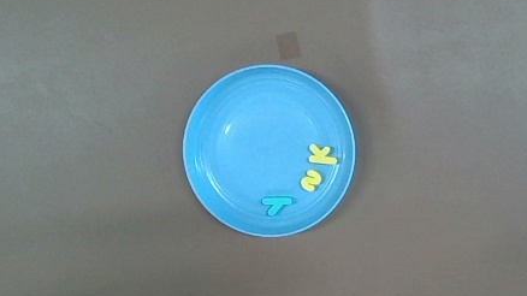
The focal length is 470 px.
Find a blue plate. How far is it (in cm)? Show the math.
Position in the image: (262, 171)
Edges: (183, 151), (354, 151)
Size in the image = 354 − 183 = 171 px
Physical size ≈ 19.7 cm
Distance from the camera = focal length × physical size / size in the image = 470 × 19.7 / 171 = 54.1 cm
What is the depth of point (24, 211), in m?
0.568
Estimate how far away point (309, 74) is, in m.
0.547
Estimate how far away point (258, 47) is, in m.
0.543
